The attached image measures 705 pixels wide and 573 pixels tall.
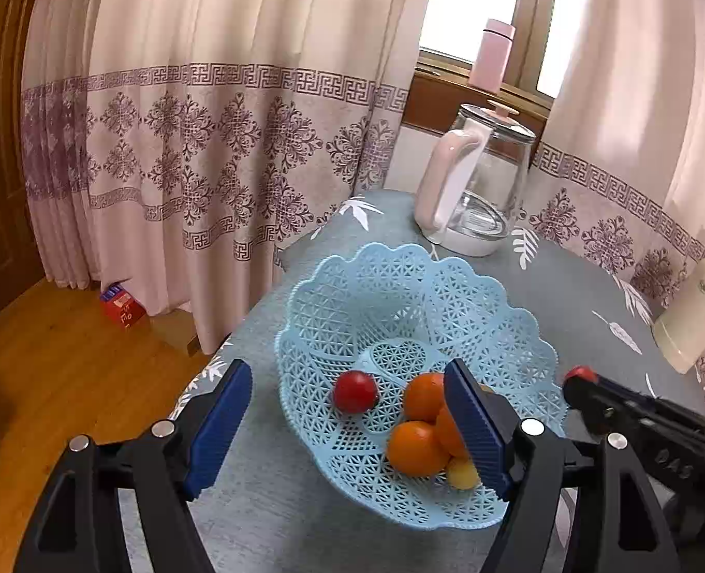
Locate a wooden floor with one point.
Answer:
(38, 356)

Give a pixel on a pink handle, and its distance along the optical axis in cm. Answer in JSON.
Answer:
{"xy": [444, 176], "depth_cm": 32.7}

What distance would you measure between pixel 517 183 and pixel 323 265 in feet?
1.102

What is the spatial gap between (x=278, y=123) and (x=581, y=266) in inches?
25.83

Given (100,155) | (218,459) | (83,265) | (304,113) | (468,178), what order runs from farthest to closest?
(83,265), (100,155), (304,113), (468,178), (218,459)

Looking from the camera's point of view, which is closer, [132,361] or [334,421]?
[334,421]

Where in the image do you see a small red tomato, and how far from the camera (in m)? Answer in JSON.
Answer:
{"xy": [355, 391], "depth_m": 0.194}

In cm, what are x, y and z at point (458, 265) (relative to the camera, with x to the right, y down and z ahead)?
(9.4, -1.8, 27.3)

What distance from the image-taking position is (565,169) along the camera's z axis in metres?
0.469

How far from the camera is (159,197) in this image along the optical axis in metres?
0.760

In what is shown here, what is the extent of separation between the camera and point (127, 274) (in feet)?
3.334

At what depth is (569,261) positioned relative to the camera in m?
0.478

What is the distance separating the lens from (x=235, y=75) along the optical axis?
532 millimetres

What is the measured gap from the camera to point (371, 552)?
0.446 ft

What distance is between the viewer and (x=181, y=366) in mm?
958

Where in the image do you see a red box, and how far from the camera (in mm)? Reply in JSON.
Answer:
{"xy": [122, 305], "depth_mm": 980}

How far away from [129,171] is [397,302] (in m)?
0.985

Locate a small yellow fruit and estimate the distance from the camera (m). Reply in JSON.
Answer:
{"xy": [463, 471], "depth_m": 0.158}

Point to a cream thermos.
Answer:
(700, 317)

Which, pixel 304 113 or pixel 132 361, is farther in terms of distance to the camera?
pixel 132 361

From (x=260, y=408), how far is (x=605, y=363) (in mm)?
393

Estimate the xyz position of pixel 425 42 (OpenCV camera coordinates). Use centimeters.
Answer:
(17.8, -58.0, 58.4)

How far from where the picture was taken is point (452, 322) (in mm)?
275
